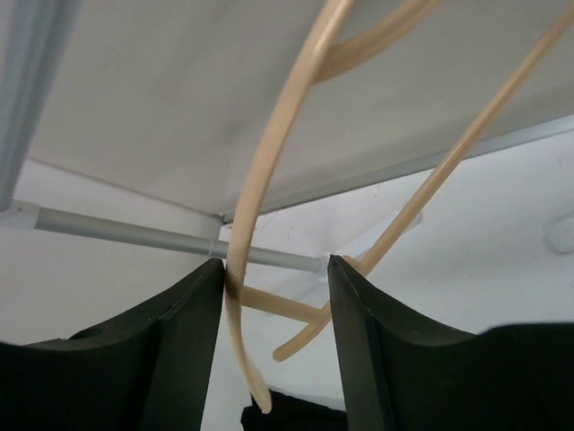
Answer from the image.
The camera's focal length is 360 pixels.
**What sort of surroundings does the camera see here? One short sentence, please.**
It sees plain, pale surfaces with a grey rod running in front of them.

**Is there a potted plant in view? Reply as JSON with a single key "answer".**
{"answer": "no"}

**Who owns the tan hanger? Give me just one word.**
Unknown

**Would you say pixel <352, 197> lies more than 100 centimetres from where the camera is?**
no

**Quick one: pixel <40, 243> or the grey rod at <108, 229>, which is farther out from the camera? Answer in a sentence.**
For the grey rod at <108, 229> versus pixel <40, 243>, the deeper object is pixel <40, 243>.

